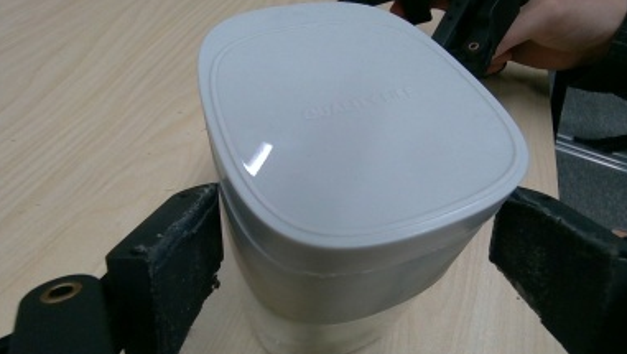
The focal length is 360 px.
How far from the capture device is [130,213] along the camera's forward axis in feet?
0.639

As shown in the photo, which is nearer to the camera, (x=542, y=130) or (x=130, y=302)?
(x=130, y=302)

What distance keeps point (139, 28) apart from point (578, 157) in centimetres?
136.1

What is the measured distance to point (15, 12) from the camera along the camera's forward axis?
0.302 meters

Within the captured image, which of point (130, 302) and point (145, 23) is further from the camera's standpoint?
point (145, 23)

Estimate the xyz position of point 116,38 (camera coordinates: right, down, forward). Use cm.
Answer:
(-15.8, -11.1, 29.1)

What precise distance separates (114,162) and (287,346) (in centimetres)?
15.1

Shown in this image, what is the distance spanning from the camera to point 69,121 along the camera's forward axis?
0.232 m

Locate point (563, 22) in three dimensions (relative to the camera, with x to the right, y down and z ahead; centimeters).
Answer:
(16.0, -9.9, 22.3)

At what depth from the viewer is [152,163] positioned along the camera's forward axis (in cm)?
21.6

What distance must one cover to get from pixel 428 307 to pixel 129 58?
0.271 meters

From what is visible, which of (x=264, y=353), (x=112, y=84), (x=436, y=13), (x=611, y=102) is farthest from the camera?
(x=611, y=102)

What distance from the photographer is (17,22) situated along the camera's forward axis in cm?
29.3

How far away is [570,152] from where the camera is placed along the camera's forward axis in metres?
1.183

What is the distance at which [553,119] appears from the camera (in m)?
0.305

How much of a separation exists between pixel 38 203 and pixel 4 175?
3.1 cm

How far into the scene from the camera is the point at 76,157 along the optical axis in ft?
0.706

